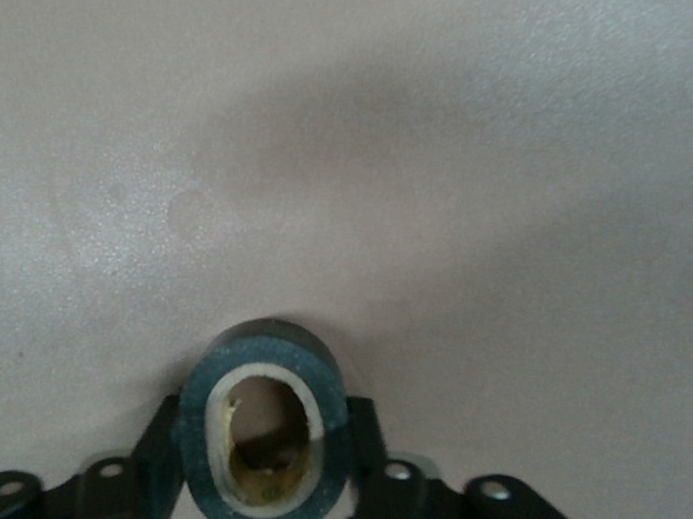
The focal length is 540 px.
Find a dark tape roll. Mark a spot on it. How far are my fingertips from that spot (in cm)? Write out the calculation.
Where the fingertips would meet: pixel (267, 449), depth ≈ 16.4 cm
Dark tape roll: pixel (258, 504), depth ≈ 13.9 cm
Ahead = object depth − fingertip depth = 13.9 − 16.4 = -2.5 cm
Right of the fingertips ≈ -0.1 cm
Down from the fingertips ≈ 0.5 cm
Total distance = √(ahead² + right² + down²) = √((-2.5)² + (-0.1)² + 0.5²) = 2.6 cm
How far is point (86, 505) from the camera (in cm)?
10.1
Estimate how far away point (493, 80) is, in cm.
14.2
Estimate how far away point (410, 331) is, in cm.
15.2
